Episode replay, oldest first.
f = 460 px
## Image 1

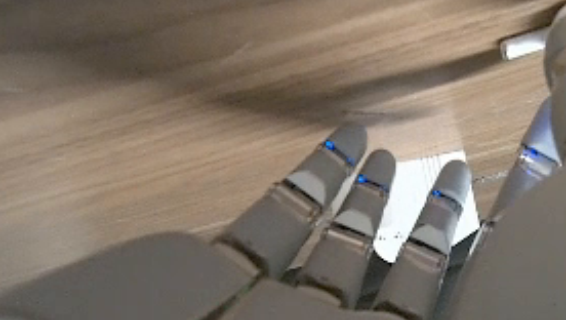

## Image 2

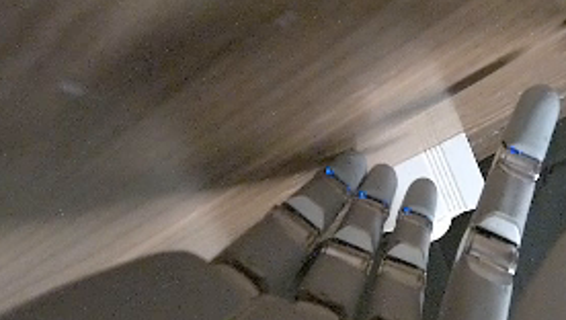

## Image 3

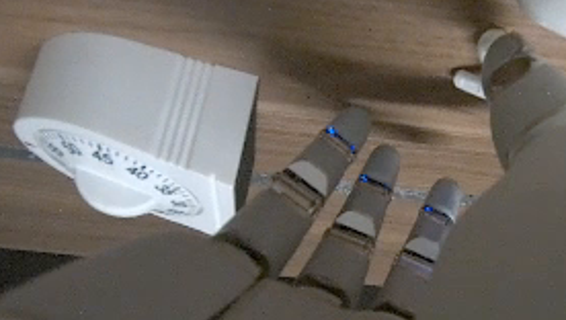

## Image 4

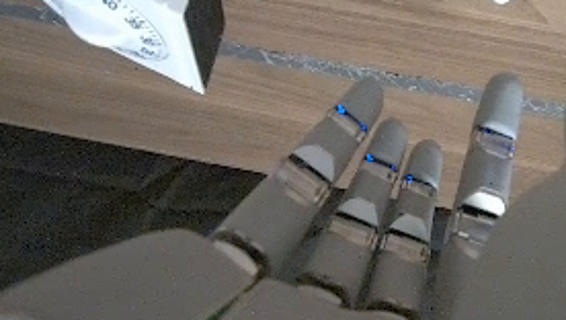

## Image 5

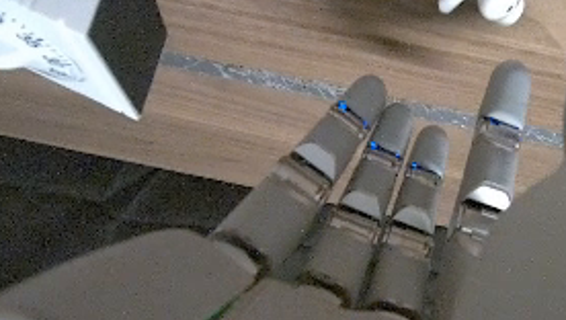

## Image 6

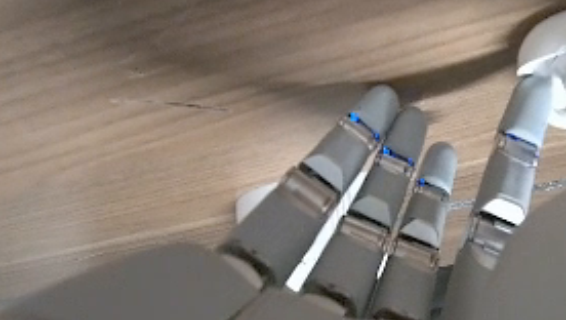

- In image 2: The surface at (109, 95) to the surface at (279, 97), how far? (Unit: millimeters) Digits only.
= 36
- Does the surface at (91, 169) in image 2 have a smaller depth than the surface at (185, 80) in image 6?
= Yes.
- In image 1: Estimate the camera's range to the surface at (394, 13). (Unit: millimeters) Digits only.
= 132
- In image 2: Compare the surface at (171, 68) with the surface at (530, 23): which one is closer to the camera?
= surface at (171, 68)
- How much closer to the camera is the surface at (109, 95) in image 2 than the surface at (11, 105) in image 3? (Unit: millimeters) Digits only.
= 190
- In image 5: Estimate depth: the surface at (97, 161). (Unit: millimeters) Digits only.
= 614
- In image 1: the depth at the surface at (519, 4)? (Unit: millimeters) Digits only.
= 132
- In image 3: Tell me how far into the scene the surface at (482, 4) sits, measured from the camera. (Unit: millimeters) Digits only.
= 136
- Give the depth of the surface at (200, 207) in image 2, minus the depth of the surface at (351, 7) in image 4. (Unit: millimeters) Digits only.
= -85
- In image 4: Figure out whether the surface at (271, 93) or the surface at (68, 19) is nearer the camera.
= surface at (68, 19)
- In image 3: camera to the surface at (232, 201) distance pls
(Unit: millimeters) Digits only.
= 200
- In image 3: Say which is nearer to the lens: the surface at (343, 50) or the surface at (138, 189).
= surface at (343, 50)
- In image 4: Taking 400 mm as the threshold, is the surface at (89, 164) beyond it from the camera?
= Yes.
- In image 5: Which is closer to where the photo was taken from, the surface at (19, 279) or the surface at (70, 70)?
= surface at (70, 70)
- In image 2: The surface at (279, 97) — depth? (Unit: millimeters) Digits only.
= 108
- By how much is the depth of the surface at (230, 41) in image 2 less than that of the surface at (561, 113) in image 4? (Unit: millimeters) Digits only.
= 201
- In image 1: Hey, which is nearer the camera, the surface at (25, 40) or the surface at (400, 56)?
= surface at (25, 40)
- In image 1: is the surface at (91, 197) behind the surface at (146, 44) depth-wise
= Yes.
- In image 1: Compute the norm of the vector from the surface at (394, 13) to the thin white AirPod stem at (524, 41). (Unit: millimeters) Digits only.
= 53
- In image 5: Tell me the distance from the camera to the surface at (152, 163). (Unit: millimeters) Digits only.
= 565
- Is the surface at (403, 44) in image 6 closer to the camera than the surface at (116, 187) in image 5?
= Yes.
